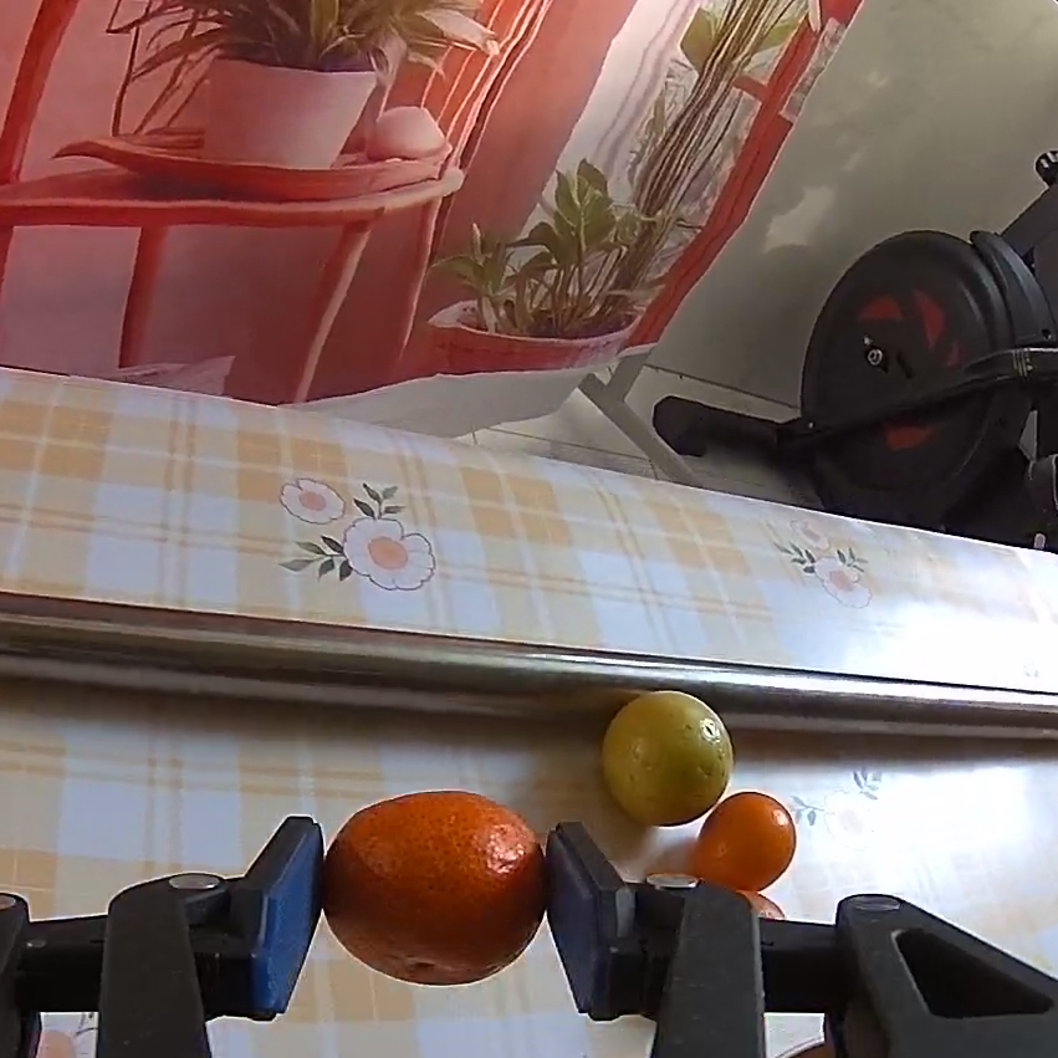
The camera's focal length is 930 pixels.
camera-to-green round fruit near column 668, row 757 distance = 30.3 cm.
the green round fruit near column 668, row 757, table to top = 4.2 cm.
